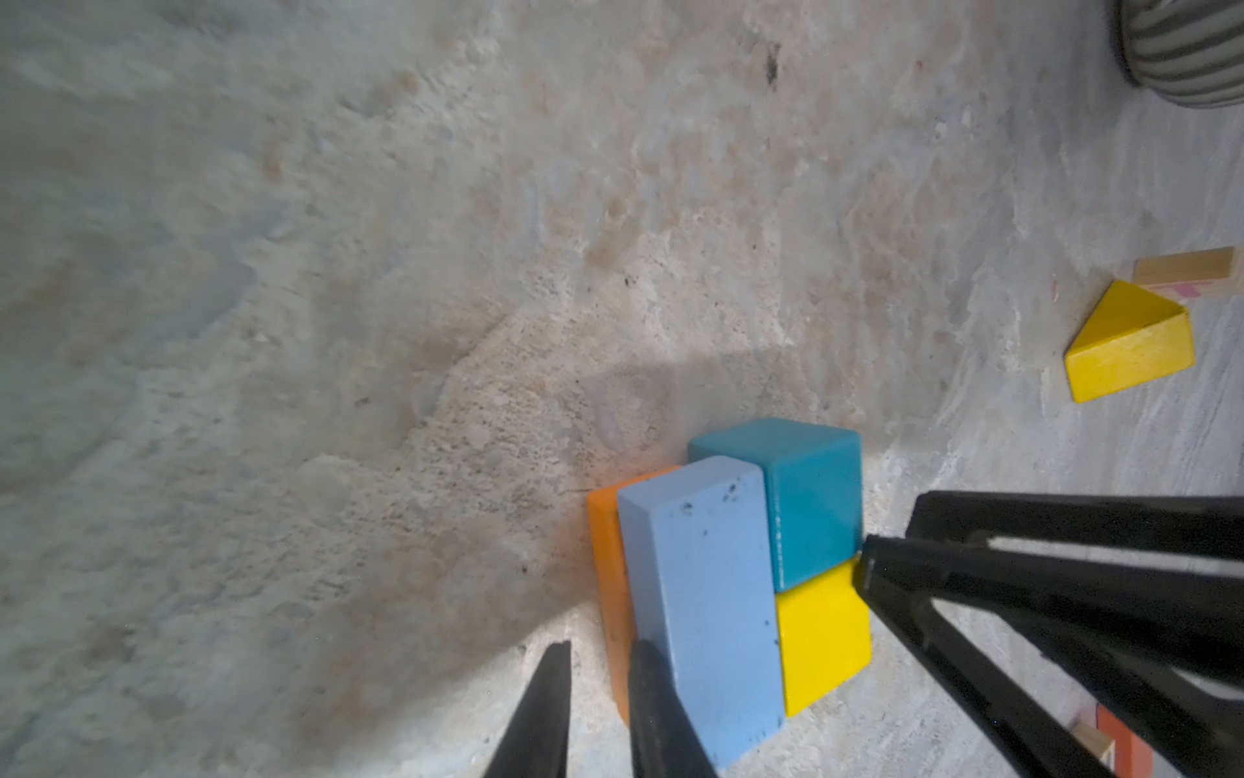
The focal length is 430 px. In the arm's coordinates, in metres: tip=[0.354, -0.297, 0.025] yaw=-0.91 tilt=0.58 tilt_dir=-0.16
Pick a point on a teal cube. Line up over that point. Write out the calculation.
Teal cube: at (805, 458)
Spot straight below the gripper: (567, 626)
Error right in the picture ~ 0.044 m
Error up in the picture ~ 0.040 m
Picture right, in the arm's axes = (cos(yaw), sin(yaw)) = (cos(-0.91), sin(-0.91)) = (0.614, -0.790)
Picture up, in the arm's axes = (-sin(yaw), cos(yaw)) = (0.790, 0.614)
Move = error right * picture right + error up * picture up = 0.044 * (0.614, -0.790) + 0.040 * (0.790, 0.614) = (0.059, -0.010) m
Goal = tip + move = (0.354, -0.297) + (0.059, -0.010) = (0.413, -0.307) m
Length of the move = sqrt(0.059**2 + (-0.010)**2) = 0.060 m
Lined up already (within 0.02 m)? 0.060 >= 0.02, so no
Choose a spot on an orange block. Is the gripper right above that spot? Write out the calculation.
Orange block: at (619, 625)
Spot straight below the gripper: (567, 626)
Error right in the picture ~ 0.007 m
Error up in the picture ~ 0.004 m
Picture right, in the arm's axes = (cos(yaw), sin(yaw)) = (cos(-0.91), sin(-0.91)) = (0.614, -0.790)
Picture up, in the arm's axes = (-sin(yaw), cos(yaw)) = (0.790, 0.614)
Move = error right * picture right + error up * picture up = 0.007 * (0.614, -0.790) + 0.004 * (0.790, 0.614) = (0.007, -0.003) m
Goal = tip + move = (0.354, -0.297) + (0.007, -0.003) = (0.361, -0.300) m
Length of the move = sqrt(0.007**2 + (-0.003)**2) = 0.008 m
Lined up (within 0.02 m)? 0.008 < 0.02, so yes
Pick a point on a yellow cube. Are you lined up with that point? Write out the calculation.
Yellow cube: at (823, 611)
Spot straight below the gripper: (567, 626)
Error right in the picture ~ 0.053 m
Error up in the picture ~ 0.005 m
Picture right, in the arm's axes = (cos(yaw), sin(yaw)) = (cos(-0.91), sin(-0.91)) = (0.614, -0.790)
Picture up, in the arm's axes = (-sin(yaw), cos(yaw)) = (0.790, 0.614)
Move = error right * picture right + error up * picture up = 0.053 * (0.614, -0.790) + 0.005 * (0.790, 0.614) = (0.036, -0.039) m
Goal = tip + move = (0.354, -0.297) + (0.036, -0.039) = (0.390, -0.336) m
Length of the move = sqrt(0.036**2 + (-0.039)**2) = 0.053 m
Lined up (within 0.02 m)? 0.053 >= 0.02, so no
